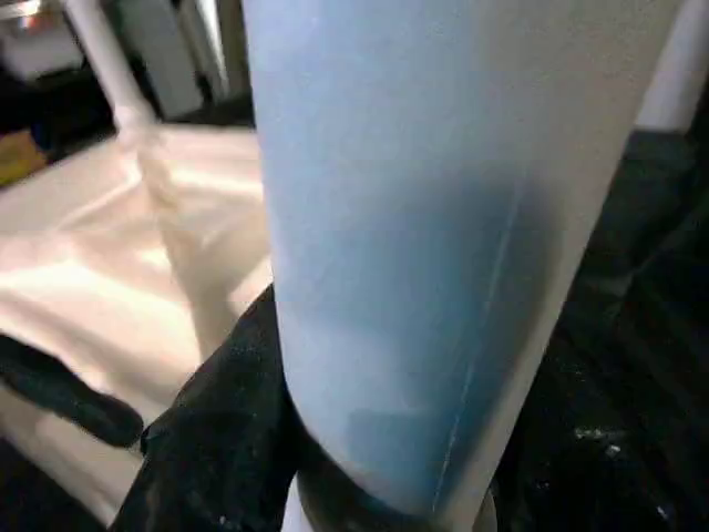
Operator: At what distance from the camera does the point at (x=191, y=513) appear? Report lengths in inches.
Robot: About 2.1in.
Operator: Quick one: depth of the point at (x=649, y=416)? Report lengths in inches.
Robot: About 7.5in.
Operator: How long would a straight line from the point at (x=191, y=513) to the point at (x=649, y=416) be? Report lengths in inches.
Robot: About 8.1in.
